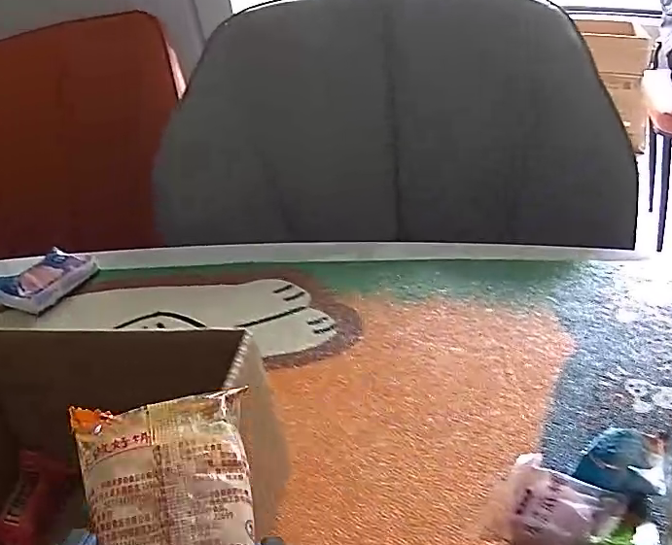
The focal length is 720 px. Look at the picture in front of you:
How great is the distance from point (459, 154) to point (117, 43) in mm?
483

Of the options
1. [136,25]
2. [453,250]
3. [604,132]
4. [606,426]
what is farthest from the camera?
[136,25]

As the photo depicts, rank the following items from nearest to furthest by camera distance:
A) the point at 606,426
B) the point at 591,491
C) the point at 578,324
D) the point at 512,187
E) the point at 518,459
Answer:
the point at 591,491, the point at 518,459, the point at 606,426, the point at 578,324, the point at 512,187

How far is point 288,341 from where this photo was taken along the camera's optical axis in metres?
0.470

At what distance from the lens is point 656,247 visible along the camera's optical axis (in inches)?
72.33

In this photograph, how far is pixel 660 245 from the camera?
1798 mm

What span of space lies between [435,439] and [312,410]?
0.074 meters

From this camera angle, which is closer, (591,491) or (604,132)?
(591,491)

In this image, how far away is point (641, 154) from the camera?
243.4cm

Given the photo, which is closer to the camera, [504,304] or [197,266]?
[504,304]

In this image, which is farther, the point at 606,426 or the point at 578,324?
the point at 578,324

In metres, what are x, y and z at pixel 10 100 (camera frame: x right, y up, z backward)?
(-0.443, 0.255, -0.929)

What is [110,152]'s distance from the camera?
91.8cm

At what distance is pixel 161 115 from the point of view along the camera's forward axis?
2.861 ft

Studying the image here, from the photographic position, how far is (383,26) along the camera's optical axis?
718mm

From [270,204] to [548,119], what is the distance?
287mm

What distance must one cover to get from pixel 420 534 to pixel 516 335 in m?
0.167

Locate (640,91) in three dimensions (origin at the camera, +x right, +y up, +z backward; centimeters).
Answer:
(110.5, 66.2, -238.5)

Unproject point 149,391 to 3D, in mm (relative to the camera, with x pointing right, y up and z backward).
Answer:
(-86, -54, -324)

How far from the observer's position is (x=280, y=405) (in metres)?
0.415

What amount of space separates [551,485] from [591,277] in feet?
0.758

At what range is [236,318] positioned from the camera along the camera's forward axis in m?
0.499

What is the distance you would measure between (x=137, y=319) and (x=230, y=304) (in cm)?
7.0
